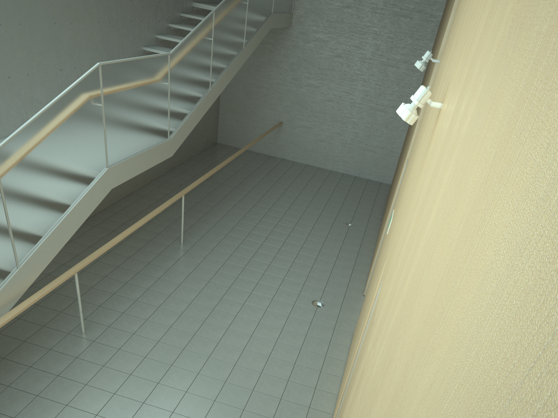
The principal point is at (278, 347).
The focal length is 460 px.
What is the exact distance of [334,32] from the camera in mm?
10210

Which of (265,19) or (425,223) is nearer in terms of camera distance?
(425,223)

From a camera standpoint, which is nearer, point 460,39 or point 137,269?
point 460,39

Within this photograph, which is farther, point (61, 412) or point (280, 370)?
point (280, 370)

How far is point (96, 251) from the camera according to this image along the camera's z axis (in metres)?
5.24

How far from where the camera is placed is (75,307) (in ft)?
18.9

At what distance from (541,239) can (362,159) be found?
12.1 meters

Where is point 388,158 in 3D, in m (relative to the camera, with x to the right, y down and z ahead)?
(2.70, -4.65, 11.37)

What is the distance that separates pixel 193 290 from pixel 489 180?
232 inches

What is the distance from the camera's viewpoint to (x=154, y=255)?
708 centimetres

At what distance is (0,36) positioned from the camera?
16.9 feet

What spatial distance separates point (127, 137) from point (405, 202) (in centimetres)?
374

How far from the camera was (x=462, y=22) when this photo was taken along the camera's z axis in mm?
2681

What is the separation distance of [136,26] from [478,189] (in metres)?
8.65

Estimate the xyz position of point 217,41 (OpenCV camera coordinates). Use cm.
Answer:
(-92, -460, 696)

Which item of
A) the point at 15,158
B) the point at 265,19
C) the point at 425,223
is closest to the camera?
the point at 425,223

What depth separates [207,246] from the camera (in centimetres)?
758

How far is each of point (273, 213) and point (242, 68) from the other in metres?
4.60

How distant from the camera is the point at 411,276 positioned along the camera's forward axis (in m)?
1.53

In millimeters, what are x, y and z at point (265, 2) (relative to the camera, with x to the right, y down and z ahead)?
(-252, -6266, 8412)

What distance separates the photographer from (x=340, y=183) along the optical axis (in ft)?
36.8

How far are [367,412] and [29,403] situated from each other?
3927mm

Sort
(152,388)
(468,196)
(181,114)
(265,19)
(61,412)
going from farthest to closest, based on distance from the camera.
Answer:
1. (265,19)
2. (181,114)
3. (152,388)
4. (61,412)
5. (468,196)
